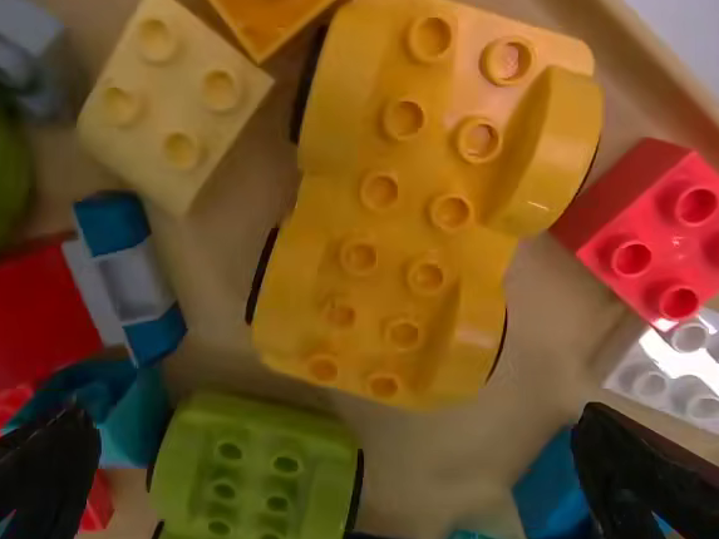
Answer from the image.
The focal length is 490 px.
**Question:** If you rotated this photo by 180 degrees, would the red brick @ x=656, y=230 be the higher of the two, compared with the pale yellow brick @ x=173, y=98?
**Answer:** yes

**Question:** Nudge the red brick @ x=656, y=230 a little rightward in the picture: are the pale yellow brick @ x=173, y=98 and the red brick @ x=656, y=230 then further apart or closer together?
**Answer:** further apart

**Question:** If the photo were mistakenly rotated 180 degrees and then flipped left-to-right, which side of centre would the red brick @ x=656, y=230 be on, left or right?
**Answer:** right

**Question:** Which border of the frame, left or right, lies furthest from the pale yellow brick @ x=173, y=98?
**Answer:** right

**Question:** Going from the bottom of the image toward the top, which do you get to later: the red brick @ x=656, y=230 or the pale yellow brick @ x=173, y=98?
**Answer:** the pale yellow brick

